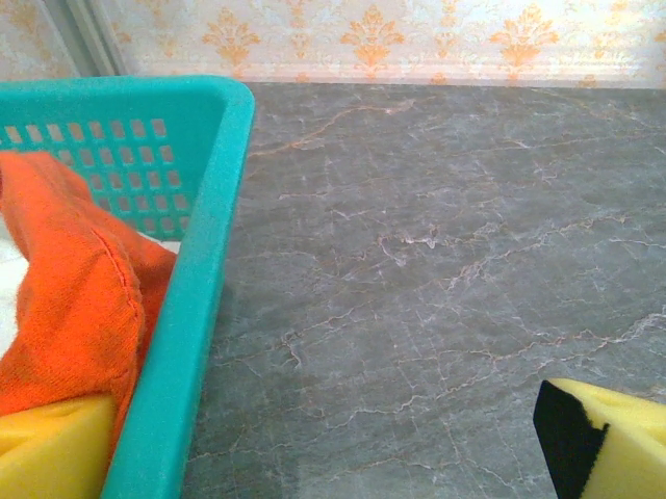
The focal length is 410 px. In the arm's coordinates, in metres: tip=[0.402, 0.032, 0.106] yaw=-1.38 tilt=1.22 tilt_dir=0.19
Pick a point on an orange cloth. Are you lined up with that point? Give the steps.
Orange cloth: at (73, 291)
Where the gripper would land if lowered straight down: below the image
Error right in the image ~ -0.060 m
Error up in the image ~ 0.019 m
Image right, in the arm's axes = (cos(yaw), sin(yaw)) = (cos(-1.38), sin(-1.38)) = (0.190, -0.982)
Image up, in the arm's axes = (-sin(yaw), cos(yaw)) = (0.982, 0.190)
Move = error right * image right + error up * image up = -0.060 * (0.190, -0.982) + 0.019 * (0.982, 0.190) = (0.007, 0.063) m
Target = tip + move = (0.402, 0.032) + (0.007, 0.063) = (0.409, 0.095) m
Length of the move = sqrt(0.007**2 + 0.063**2) = 0.063 m
Lined up (within 0.02 m)? 0.063 >= 0.02, so no
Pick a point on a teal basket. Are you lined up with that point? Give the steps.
Teal basket: at (208, 260)
Where the gripper would land if lowered straight down: below the image
Error right in the image ~ -0.035 m
Error up in the image ~ 0.038 m
Image right, in the arm's axes = (cos(yaw), sin(yaw)) = (cos(-1.38), sin(-1.38)) = (0.190, -0.982)
Image up, in the arm's axes = (-sin(yaw), cos(yaw)) = (0.982, 0.190)
Move = error right * image right + error up * image up = -0.035 * (0.190, -0.982) + 0.038 * (0.982, 0.190) = (0.031, 0.042) m
Target = tip + move = (0.402, 0.032) + (0.031, 0.042) = (0.433, 0.074) m
Length of the move = sqrt(0.031**2 + 0.042**2) = 0.052 m
Lined up (within 0.02 m)? 0.052 >= 0.02, so no
